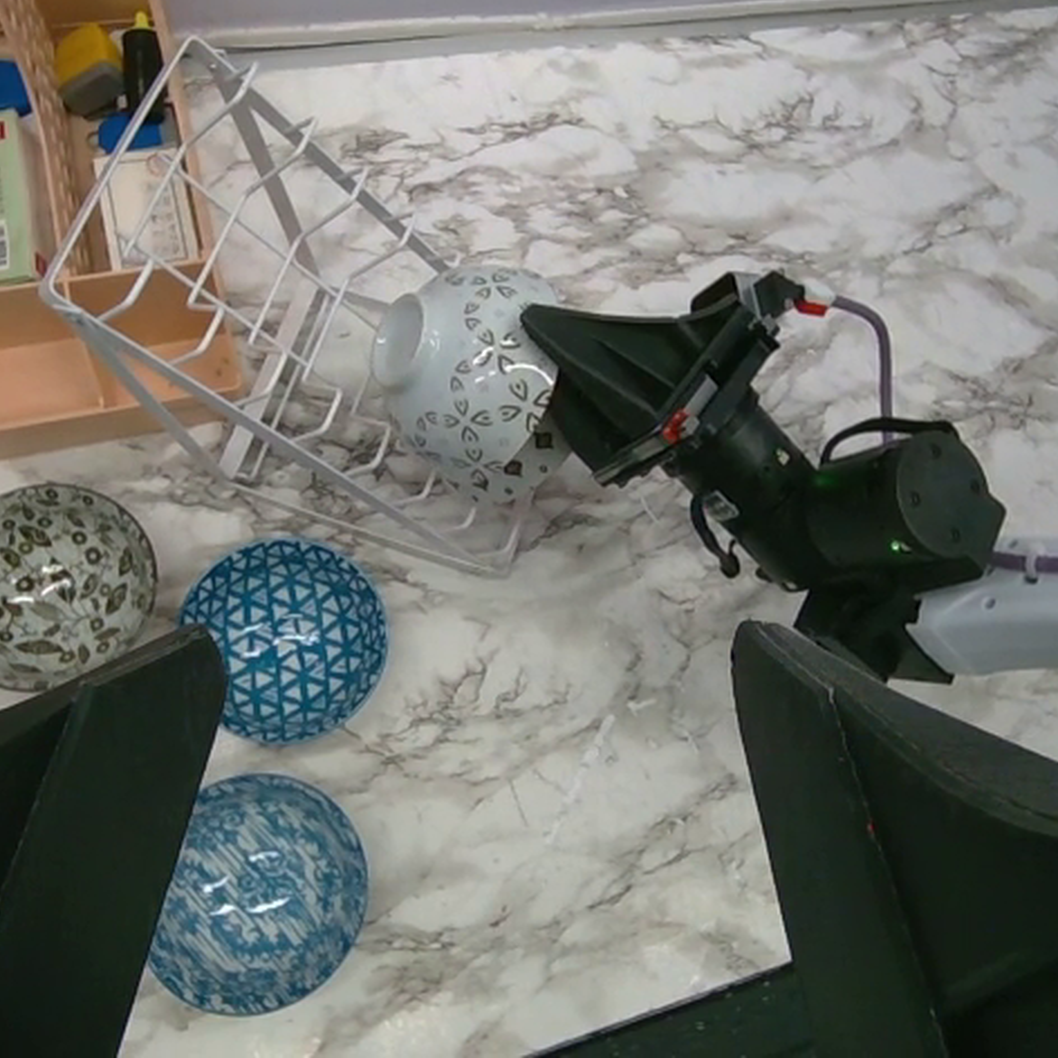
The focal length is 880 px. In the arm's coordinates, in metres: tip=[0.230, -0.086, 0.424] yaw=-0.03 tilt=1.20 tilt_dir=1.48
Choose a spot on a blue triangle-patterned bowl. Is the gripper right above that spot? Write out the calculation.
Blue triangle-patterned bowl: pixel (283, 637)
Where the gripper would land: (395, 775)
Error right in the image ≈ -0.071 m
Error up in the image ≈ 0.079 m
Image right, in the arm's axes = (cos(yaw), sin(yaw)) = (cos(-0.03), sin(-0.03)) = (1.000, -0.030)
Image up, in the arm's axes = (-sin(yaw), cos(yaw)) = (0.030, 1.000)
Move = error right × image right + error up × image up = -0.071 × (1.000, -0.030) + 0.079 × (0.030, 1.000) = (-0.069, 0.081) m
New position = tip + move = (0.230, -0.086) + (-0.069, 0.081) = (0.161, -0.005) m
Length of the move = √((-0.069)² + 0.081²) = 0.106 m
Lined up (within 0.02 m)? 0.106 ≥ 0.02, so no
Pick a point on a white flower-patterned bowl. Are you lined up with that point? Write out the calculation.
White flower-patterned bowl: pixel (469, 386)
Where the gripper would land: (395, 775)
Error right in the image ≈ 0.022 m
Error up in the image ≈ 0.169 m
Image right, in the arm's axes = (cos(yaw), sin(yaw)) = (cos(-0.03), sin(-0.03)) = (1.000, -0.030)
Image up, in the arm's axes = (-sin(yaw), cos(yaw)) = (0.030, 1.000)
Move = error right × image right + error up × image up = 0.022 × (1.000, -0.030) + 0.169 × (0.030, 1.000) = (0.027, 0.168) m
New position = tip + move = (0.230, -0.086) + (0.027, 0.168) = (0.257, 0.082) m
Length of the move = √(0.027² + 0.168²) = 0.170 m
Lined up (within 0.02 m)? 0.170 ≥ 0.02, so no
